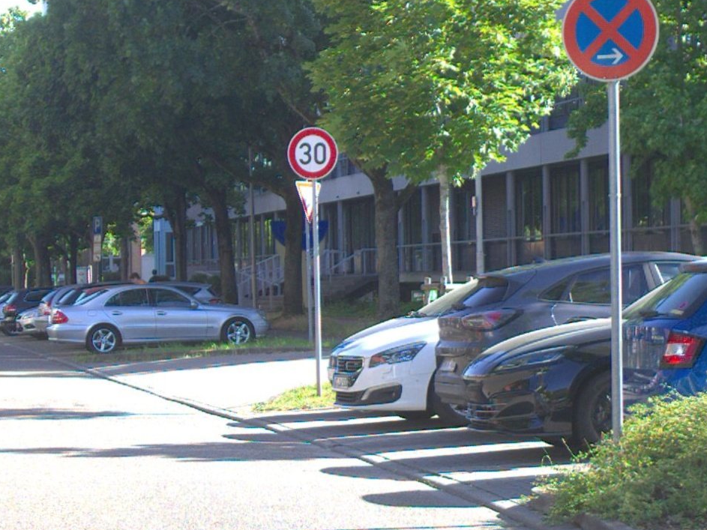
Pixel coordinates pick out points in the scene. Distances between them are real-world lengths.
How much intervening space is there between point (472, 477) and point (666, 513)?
4.93 m

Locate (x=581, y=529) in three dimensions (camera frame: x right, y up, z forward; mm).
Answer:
(1285, -1482, 14506)

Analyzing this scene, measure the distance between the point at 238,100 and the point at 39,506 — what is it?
138 feet

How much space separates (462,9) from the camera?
3059cm

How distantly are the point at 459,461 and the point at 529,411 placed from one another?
1.03 metres

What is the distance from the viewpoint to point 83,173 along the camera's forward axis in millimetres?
74891

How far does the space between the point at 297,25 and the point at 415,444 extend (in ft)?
87.4

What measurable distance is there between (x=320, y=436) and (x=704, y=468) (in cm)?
1051

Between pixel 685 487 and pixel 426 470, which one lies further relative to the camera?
pixel 426 470

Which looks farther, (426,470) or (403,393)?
(403,393)

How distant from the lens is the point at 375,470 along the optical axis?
798 inches

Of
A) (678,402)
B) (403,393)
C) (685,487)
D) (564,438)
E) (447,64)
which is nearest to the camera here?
(685,487)

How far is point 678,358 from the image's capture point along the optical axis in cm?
1696

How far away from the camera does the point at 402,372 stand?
24179 mm

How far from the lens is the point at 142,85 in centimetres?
5180

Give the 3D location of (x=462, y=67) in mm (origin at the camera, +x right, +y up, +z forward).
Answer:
(1257, 2278, 29894)

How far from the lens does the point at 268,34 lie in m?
53.9

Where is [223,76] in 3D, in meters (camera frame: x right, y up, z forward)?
(-2.48, 3.54, 48.74)

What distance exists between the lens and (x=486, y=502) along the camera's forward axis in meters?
17.1

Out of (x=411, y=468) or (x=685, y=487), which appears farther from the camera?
(x=411, y=468)

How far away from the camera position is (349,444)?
23.5 metres

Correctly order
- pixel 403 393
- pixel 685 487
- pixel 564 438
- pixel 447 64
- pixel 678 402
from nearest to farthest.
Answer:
1. pixel 685 487
2. pixel 678 402
3. pixel 564 438
4. pixel 403 393
5. pixel 447 64

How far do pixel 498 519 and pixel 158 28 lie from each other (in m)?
33.6
